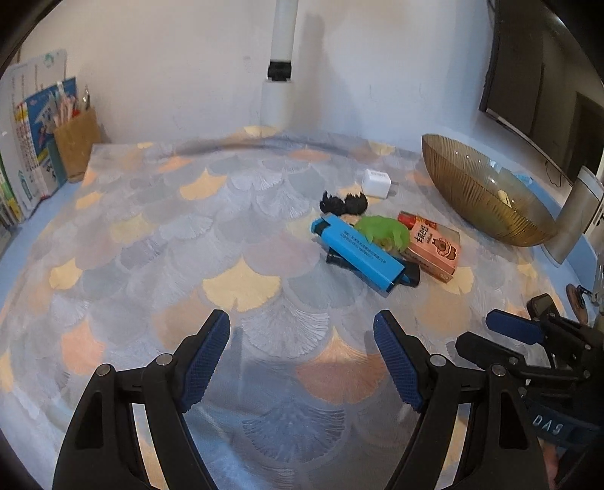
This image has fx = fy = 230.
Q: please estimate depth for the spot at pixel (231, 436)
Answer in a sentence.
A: That's 9.0 centimeters.
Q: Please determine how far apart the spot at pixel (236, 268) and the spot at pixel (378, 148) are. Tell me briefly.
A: About 29.8 centimeters.
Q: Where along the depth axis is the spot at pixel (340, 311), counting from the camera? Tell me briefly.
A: Close to 15.4 centimeters.
